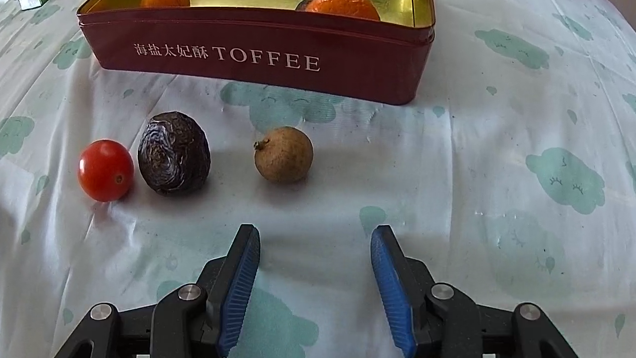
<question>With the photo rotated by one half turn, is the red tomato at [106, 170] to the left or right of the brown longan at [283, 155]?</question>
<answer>right</answer>
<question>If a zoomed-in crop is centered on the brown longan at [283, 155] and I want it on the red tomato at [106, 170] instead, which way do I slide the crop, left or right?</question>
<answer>left</answer>
